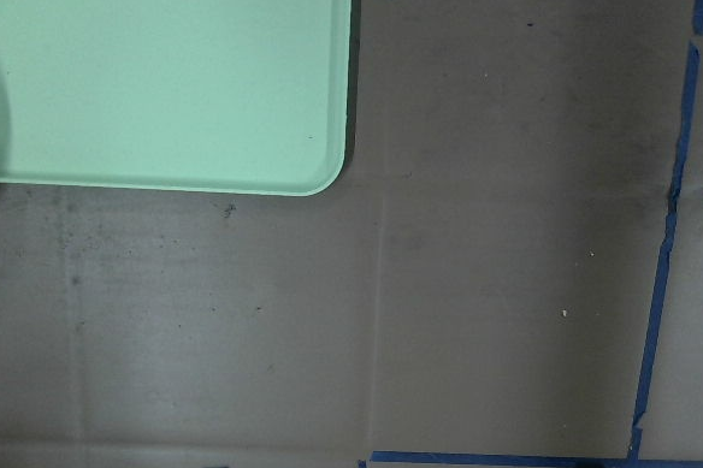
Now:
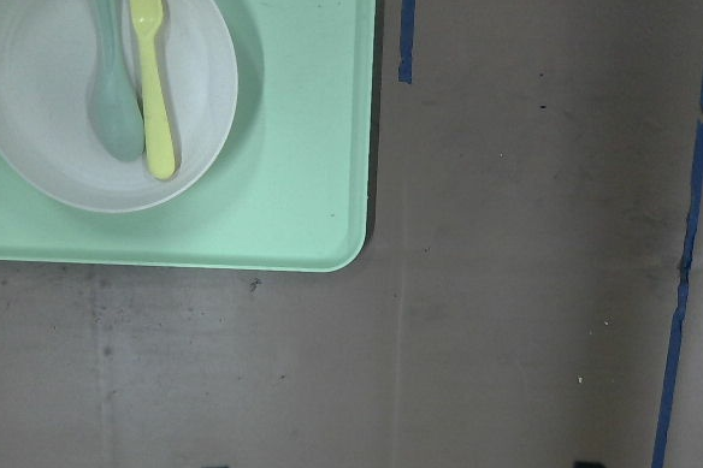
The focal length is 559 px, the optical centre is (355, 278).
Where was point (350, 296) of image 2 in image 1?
[329, 224]
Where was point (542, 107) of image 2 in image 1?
[529, 25]
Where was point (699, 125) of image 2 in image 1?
[691, 47]
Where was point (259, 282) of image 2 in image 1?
[233, 207]
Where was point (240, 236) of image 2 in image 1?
[213, 158]
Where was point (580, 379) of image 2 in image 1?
[565, 312]
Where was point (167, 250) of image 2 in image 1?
[137, 173]
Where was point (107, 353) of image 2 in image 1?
[76, 282]
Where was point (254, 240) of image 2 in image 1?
[228, 163]
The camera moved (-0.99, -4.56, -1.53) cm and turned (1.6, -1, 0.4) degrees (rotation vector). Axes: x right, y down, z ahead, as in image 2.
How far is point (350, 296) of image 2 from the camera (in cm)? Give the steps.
Match in image 1: (329, 224)
Lens distortion: small
Without the rotation = (329, 224) rotated by (-1.6, 1, -0.4) degrees = (338, 240)
Disparity in y = 240 − 296 = -56 px
Pixels from centre = 240 − 278 = -38 px
Depth = (focal length × move down − pixels from centre × move ahead) / disparity = (559 × (-4.56) − (-38) × (-1.53)) / (-56) = (-2549.04 − 58.14) / (-56) = -2607.18 / (-56) = 46.6 cm
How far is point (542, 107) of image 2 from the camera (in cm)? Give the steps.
Match in image 1: (529, 25)
Lens distortion: small
Without the rotation = (529, 25) rotated by (-1.6, 1, -0.4) degrees = (536, 41)
Disparity in y = 41 − 107 = -66 px
Pixels from centre = 41 − 278 = -237 px
Depth = (focal length × move down − pixels from centre × move ahead) / disparity = (559 × (-4.56) − (-237) × (-1.53)) / (-66) = (-2549.04 − 362.61) / (-66) = -2911.65 / (-66) = 44.1 cm
